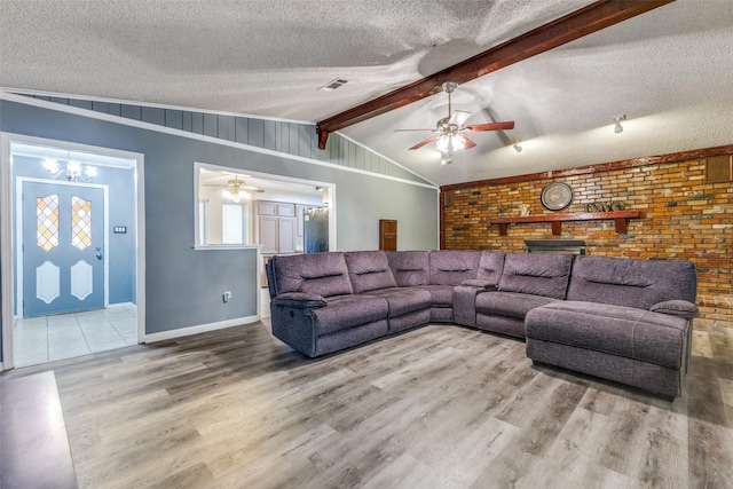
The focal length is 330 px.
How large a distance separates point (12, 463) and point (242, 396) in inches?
61.3

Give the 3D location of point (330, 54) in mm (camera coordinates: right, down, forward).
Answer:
(-312, -1646, 2846)

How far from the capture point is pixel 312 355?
3.06m

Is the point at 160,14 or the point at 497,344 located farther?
the point at 497,344

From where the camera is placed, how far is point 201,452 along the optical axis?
1777 mm

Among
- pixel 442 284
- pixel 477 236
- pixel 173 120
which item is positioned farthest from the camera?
pixel 477 236

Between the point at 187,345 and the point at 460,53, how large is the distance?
160 inches

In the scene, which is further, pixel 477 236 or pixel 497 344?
pixel 477 236

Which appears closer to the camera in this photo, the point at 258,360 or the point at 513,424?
the point at 513,424

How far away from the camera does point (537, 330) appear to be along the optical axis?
2857 mm

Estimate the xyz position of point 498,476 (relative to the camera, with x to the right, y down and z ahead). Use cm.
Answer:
(64, 112, 159)

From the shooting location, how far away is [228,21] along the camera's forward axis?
2.19 m

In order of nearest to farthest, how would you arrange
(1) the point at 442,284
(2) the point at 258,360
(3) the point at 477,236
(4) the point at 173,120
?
(2) the point at 258,360 → (4) the point at 173,120 → (1) the point at 442,284 → (3) the point at 477,236

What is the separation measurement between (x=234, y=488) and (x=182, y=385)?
134 cm

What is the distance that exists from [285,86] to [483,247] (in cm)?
496

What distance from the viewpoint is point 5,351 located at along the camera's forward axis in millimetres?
2912

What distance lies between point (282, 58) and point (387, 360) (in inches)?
111

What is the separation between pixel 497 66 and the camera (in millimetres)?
3119

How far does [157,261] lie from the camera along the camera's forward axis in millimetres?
3709

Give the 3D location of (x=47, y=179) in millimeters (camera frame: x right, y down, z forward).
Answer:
(-4712, -964, 4855)

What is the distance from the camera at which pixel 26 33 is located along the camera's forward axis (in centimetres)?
206

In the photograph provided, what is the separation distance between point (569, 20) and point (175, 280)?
15.0 ft

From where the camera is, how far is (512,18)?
2.59 m
